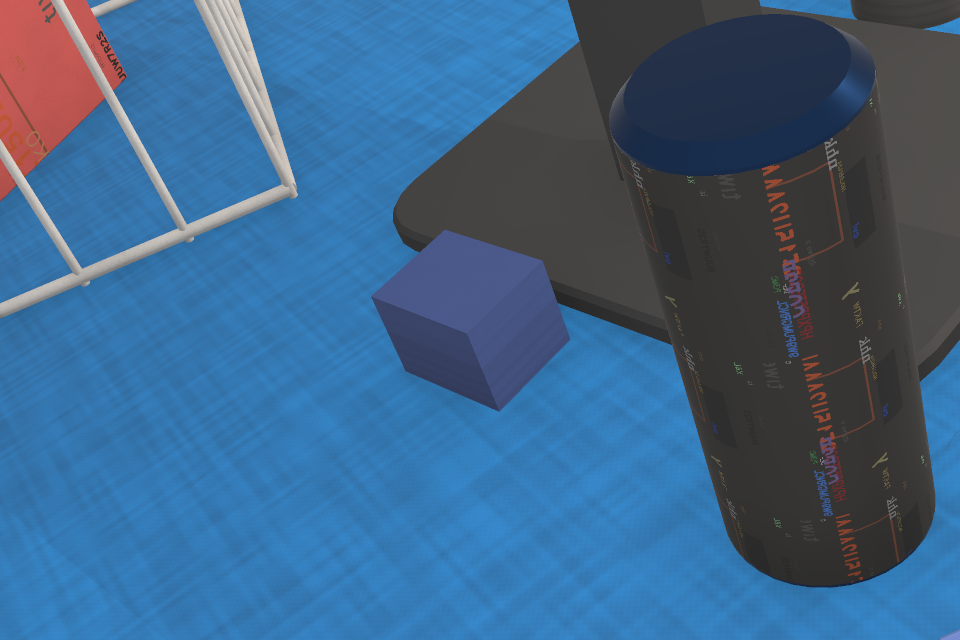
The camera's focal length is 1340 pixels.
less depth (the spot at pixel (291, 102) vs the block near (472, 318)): The block near (472, 318)
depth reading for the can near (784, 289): 26.6cm
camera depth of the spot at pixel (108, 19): 76.3cm
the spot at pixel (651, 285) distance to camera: 42.2cm
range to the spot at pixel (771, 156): 24.7cm
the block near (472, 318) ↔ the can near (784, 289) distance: 14.7cm
